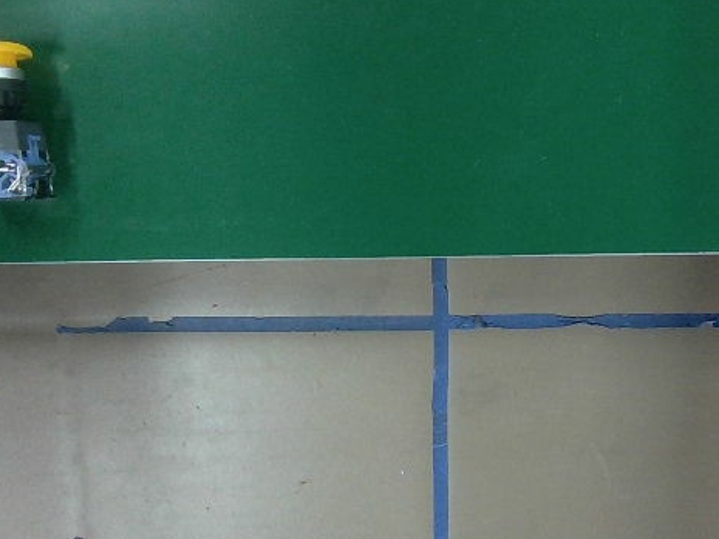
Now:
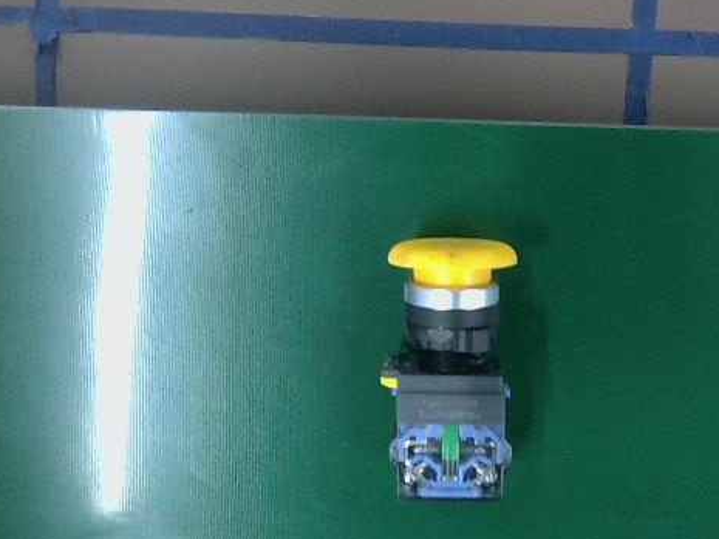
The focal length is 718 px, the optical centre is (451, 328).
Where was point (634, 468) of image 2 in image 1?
[424, 188]
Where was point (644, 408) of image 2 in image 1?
[427, 149]
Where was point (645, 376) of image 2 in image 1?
[426, 128]
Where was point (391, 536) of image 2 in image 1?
[274, 238]
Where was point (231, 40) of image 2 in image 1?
out of view
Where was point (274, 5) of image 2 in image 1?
out of view
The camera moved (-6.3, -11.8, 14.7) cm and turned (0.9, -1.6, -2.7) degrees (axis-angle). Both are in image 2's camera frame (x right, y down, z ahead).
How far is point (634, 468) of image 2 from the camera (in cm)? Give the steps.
Same point in image 1: (424, 188)
Lens distortion: small
Corrected for the turn = (424, 188) rotated by (-0.9, 1.6, 2.7) degrees = (450, 199)
Shift in y = 199 − 468 = -269 px
Pixels from centre = 199 − 328 = -129 px
Depth = (focal length × move down − pixels from centre × move ahead) ÷ shift = (718 × (-11.8) − (-129) × 14.7) ÷ (-269) = (-8472.4 − (-1896.3)) ÷ (-269) = -6576.1 ÷ (-269) = 24.4 cm
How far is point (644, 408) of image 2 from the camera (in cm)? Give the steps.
Same point in image 1: (427, 149)
Lens distortion: small
Corrected for the turn = (427, 149) rotated by (-0.9, 1.6, 2.7) degrees = (455, 161)
Shift in y = 161 − 408 = -247 px
Pixels from centre = 161 − 328 = -167 px
Depth = (focal length × move down − pixels from centre × move ahead) ÷ shift = (718 × (-11.8) − (-167) × 14.7) ÷ (-247) = (-8472.4 − (-2454.9)) ÷ (-247) = -6017.5 ÷ (-247) = 24.4 cm
